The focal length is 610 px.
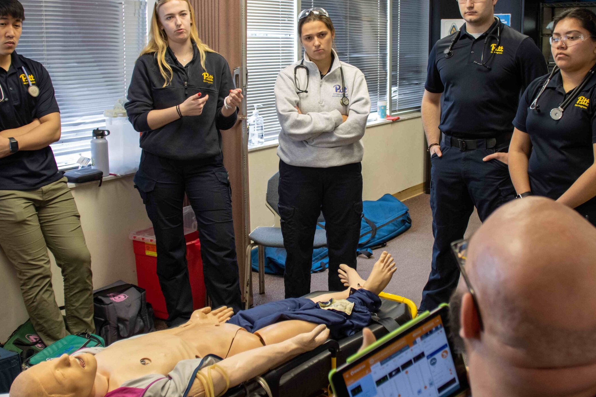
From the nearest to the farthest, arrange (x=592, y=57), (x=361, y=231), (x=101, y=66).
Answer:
(x=592, y=57)
(x=101, y=66)
(x=361, y=231)

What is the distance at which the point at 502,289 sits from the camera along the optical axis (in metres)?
0.74

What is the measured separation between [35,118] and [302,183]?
1.26m

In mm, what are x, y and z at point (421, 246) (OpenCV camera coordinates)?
(888, 347, 4433)

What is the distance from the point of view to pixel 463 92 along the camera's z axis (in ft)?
8.71

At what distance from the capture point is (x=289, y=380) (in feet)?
6.04

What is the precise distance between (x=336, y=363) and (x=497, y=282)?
1.37 m

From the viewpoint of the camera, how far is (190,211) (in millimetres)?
3537

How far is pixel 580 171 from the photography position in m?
2.22

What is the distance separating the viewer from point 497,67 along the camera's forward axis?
2595mm

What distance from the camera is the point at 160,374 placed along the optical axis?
1809mm

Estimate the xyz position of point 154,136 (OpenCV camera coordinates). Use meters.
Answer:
(-0.67, -0.29, 2.87)

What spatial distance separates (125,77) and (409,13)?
316 centimetres

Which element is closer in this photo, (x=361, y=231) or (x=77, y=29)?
(x=77, y=29)

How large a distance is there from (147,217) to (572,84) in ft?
7.68

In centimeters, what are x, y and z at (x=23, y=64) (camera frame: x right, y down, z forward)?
(-123, -60, 274)

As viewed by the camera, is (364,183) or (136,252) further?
(364,183)

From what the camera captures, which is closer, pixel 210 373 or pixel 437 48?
pixel 210 373

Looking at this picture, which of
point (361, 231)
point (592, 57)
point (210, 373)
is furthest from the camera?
point (361, 231)

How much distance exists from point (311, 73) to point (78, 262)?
4.65ft

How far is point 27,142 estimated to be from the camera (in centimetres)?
264

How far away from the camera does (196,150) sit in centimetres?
289

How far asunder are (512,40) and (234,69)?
1.36 meters
